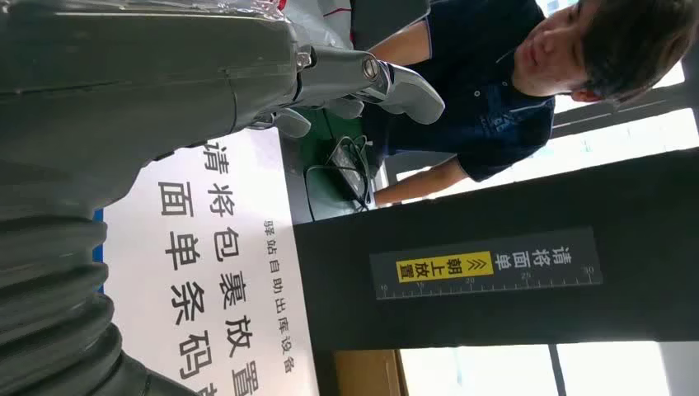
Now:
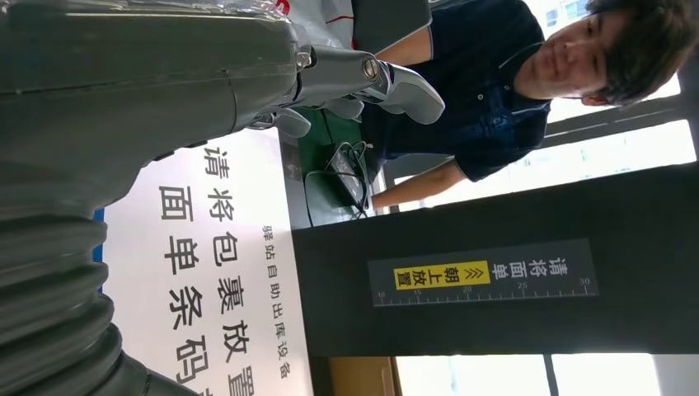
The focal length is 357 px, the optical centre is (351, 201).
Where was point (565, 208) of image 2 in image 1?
[567, 196]
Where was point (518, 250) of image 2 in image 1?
[522, 240]
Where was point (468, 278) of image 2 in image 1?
[471, 269]
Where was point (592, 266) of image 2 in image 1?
[596, 255]
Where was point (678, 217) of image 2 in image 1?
[683, 203]
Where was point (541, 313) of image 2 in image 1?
[545, 303]
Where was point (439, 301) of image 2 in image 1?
[442, 293]
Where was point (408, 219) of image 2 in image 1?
[410, 211]
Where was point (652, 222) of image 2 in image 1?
[657, 209]
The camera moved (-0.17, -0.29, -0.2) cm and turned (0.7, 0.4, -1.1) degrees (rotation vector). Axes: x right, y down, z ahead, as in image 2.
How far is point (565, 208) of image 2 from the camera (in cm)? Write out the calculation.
Match in image 1: (567, 196)
Lens distortion: small
Without the rotation = (567, 196) rotated by (-0.7, -0.4, 1.1) degrees = (564, 204)
Parallax in y = 204 - 208 = -4 px, too small to triangulate
Depth by eye ≈ 31.5 cm
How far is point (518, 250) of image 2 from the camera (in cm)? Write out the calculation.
Match in image 1: (522, 240)
Lens distortion: small
Without the rotation = (522, 240) rotated by (-0.7, -0.4, 1.1) degrees = (518, 248)
Parallax in y = 248 - 250 = -2 px, too small to triangulate
Depth by eye ≈ 33.0 cm
